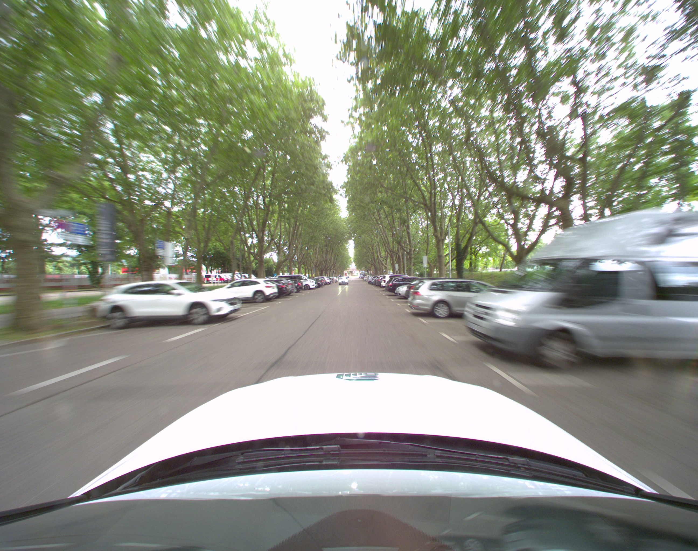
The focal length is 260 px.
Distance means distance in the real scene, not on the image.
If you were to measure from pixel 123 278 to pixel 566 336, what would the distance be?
60.8m

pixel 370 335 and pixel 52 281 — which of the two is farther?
pixel 52 281

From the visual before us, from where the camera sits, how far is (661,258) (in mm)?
4271

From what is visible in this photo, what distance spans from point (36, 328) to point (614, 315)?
15304mm

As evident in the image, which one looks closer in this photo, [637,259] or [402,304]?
[637,259]

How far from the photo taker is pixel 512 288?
4.88 metres

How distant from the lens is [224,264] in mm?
76546

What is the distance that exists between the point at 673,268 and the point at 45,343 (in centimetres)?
1443

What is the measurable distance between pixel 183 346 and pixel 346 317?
5091 millimetres

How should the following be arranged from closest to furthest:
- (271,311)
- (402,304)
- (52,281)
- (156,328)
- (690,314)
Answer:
1. (690,314)
2. (156,328)
3. (271,311)
4. (402,304)
5. (52,281)

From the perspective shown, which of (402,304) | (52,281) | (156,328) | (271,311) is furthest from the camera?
(52,281)

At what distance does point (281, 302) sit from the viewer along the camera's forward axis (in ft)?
53.9

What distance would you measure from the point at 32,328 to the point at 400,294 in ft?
53.2

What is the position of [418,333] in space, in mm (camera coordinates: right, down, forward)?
(1652, 1506, 6681)

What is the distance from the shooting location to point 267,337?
21.6 feet

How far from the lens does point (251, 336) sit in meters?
6.86

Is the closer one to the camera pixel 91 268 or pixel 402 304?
pixel 402 304

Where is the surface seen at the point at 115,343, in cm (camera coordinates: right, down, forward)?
(-612, 177, 670)

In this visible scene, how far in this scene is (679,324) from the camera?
13.7 feet

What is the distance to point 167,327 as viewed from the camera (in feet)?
29.2

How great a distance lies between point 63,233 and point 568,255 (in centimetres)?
1427

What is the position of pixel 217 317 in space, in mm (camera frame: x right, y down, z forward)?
(-4743, 1490, 9085)

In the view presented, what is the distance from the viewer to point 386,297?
18.4 m
